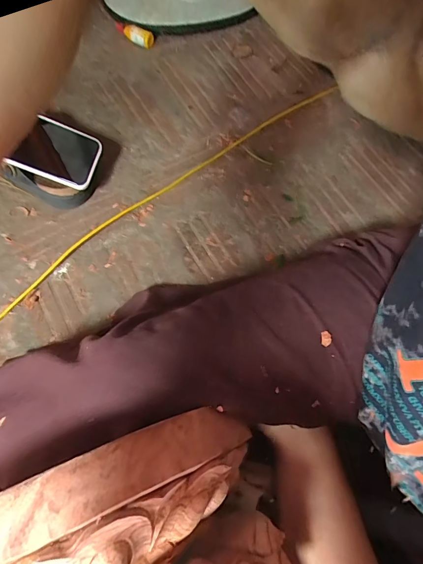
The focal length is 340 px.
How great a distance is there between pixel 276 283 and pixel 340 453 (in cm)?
16.7

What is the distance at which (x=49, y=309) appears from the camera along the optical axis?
451 millimetres

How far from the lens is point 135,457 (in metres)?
0.173

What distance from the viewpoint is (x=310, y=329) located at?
26.8 cm

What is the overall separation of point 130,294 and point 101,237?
0.322 ft

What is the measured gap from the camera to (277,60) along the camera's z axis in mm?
622

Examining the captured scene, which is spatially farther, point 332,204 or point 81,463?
point 332,204

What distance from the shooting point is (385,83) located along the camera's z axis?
520mm

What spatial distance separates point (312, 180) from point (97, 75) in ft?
1.408

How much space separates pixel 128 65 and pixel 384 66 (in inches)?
16.88

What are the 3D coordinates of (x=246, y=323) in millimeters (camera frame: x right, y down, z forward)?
(27, 31, 257)

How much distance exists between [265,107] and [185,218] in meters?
0.269

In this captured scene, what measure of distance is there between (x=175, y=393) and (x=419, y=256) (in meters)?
0.182

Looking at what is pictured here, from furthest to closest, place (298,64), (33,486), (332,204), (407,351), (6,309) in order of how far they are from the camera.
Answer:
(298,64) → (332,204) → (6,309) → (407,351) → (33,486)

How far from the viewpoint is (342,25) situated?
51.5 centimetres

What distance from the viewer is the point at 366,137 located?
57.0 centimetres

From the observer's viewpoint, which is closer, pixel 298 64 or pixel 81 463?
pixel 81 463

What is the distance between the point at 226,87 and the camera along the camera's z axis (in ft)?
1.960

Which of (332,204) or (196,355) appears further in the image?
(332,204)

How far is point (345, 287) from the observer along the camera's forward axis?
11.65 inches

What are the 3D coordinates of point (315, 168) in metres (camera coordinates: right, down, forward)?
(0.168, -0.184, 0.550)

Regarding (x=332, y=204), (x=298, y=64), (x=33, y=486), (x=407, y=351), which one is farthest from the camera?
(x=298, y=64)

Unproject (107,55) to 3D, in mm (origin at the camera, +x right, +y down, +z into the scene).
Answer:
(-193, -419, 633)
